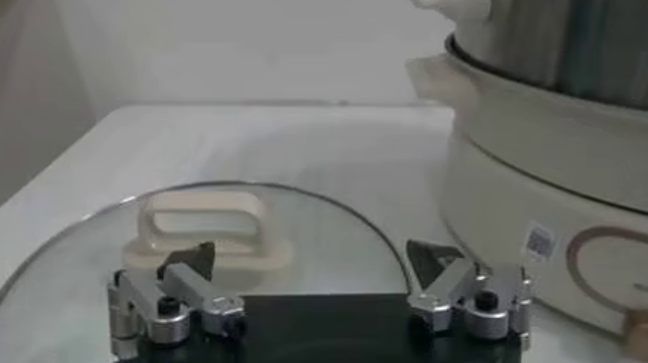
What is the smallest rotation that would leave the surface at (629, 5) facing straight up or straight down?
88 degrees
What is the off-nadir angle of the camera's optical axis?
61 degrees
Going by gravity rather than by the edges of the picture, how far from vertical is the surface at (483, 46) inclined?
1 degree
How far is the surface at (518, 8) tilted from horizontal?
89 degrees
